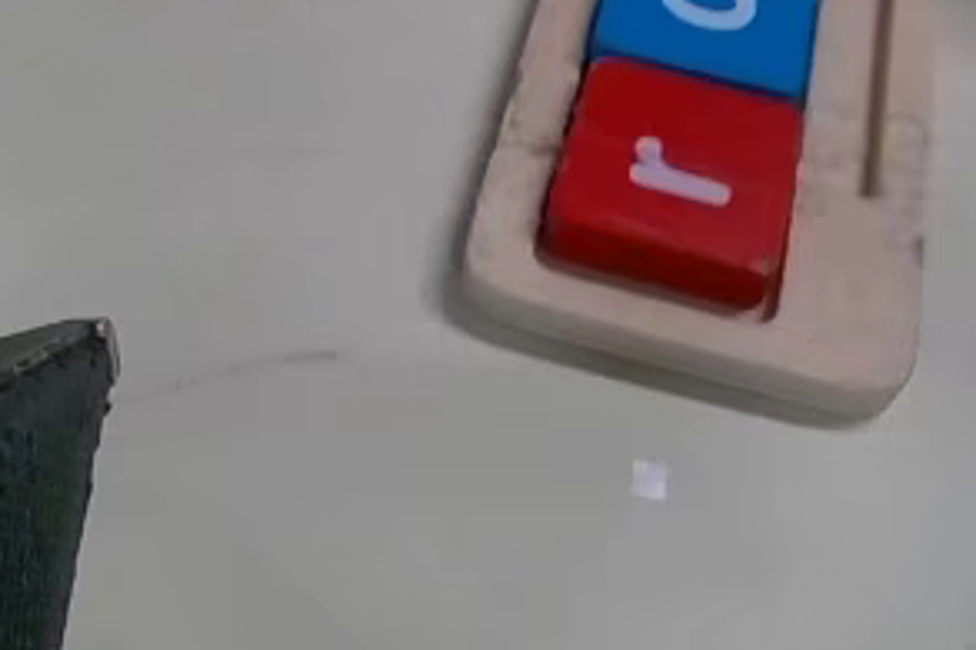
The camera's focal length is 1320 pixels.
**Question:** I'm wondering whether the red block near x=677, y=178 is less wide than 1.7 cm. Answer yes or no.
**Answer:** no

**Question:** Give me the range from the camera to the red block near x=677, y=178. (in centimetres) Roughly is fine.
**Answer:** The camera is 17 cm from the red block near x=677, y=178.

